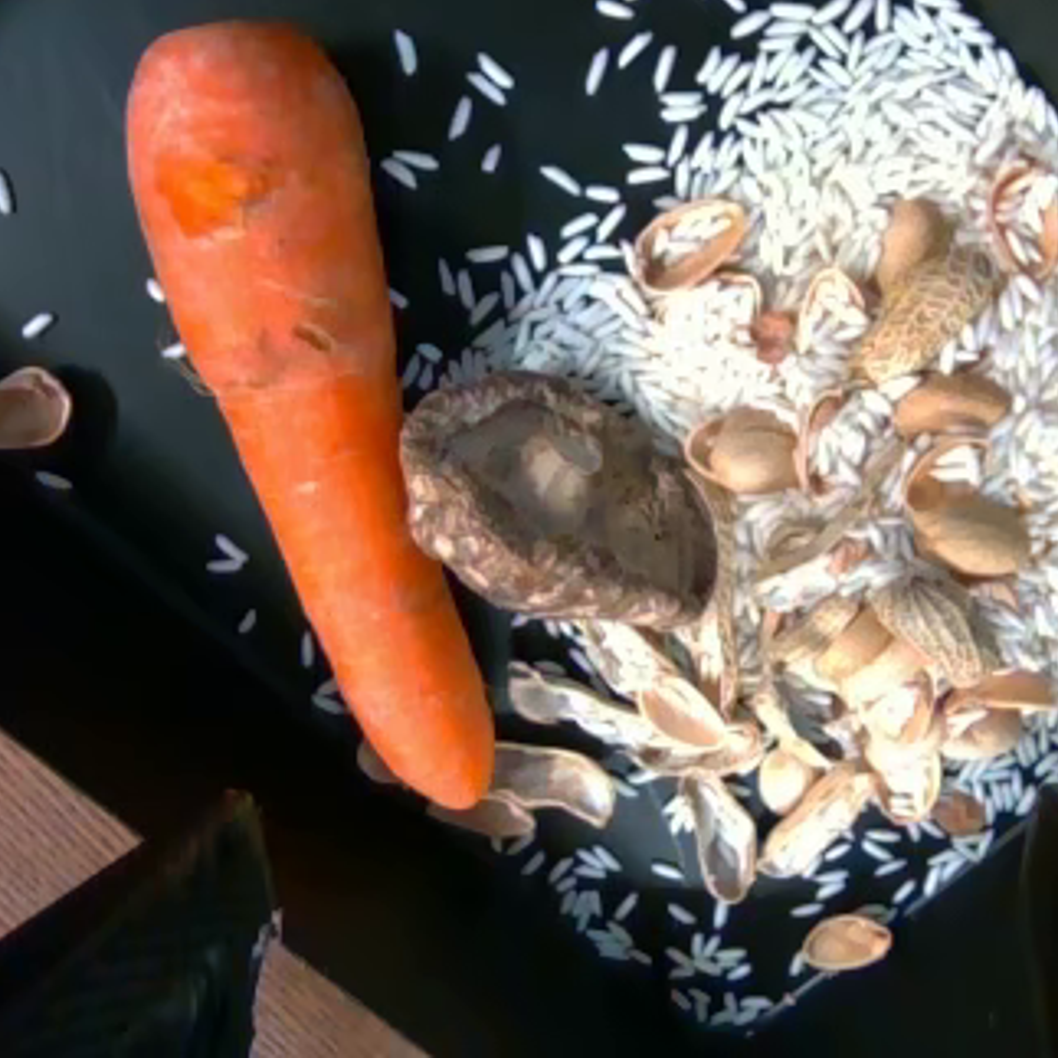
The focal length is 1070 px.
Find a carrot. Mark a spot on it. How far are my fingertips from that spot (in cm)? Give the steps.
Where the fingertips would meet: at (643, 847), depth ~ 9.5 cm
Carrot: at (247, 158), depth ~ 14.1 cm
Forward = object depth - fingertip depth = 14.1 - 9.5 = 4.6 cm
Right of the fingertips ~ -5.3 cm
Down from the fingertips ~ -7.5 cm
Straight-line distance = sqrt(forward**2 + right**2 + down**2) = sqrt(4.6**2 + (-5.3)**2 + (-7.5)**2) = 10.3 cm
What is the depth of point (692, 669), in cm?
19.0
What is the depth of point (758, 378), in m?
0.174
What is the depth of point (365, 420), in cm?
15.9
